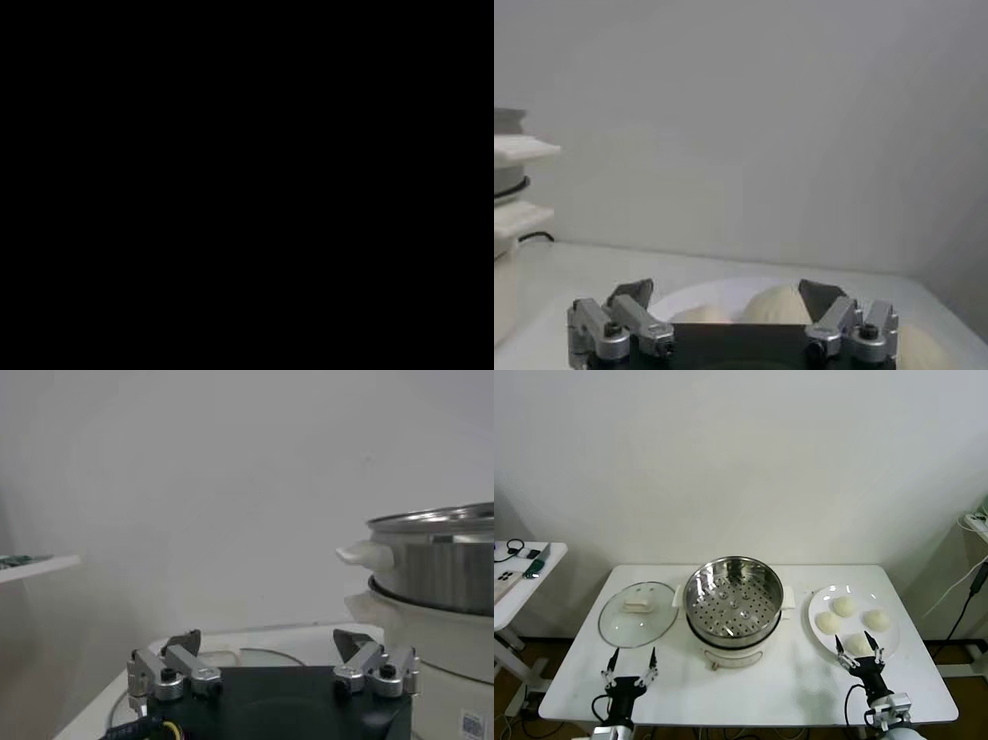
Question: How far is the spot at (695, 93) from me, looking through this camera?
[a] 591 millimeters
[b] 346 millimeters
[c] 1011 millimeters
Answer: a

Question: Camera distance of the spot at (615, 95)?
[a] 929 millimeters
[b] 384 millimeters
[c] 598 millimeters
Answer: c

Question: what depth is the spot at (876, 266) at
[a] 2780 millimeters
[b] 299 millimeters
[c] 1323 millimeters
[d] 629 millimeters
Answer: d

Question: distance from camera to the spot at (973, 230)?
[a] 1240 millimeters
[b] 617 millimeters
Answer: b

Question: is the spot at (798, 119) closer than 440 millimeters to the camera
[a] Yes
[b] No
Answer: b

